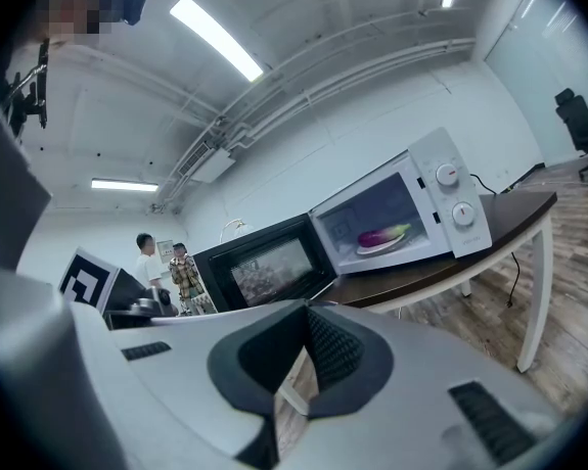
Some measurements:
- From where this photo was taken, how far away is the eggplant located at (382, 235)?
A. 0.2 metres
B. 0.8 metres
C. 0.4 metres
D. 1.6 metres
- C.
- From where this photo was taken, how far away is the spot at pixel (305, 101)?
A. 1.9 metres
B. 1.1 metres
- A.
- From where this photo was taken, how far away is the spot at pixel (189, 221)?
A. 1.8 metres
B. 8.3 metres
C. 3.9 metres
D. 17.9 metres
- C.
- From where this photo was taken, how far away is the spot at pixel (391, 149)?
A. 4.1 metres
B. 1.9 metres
- B.
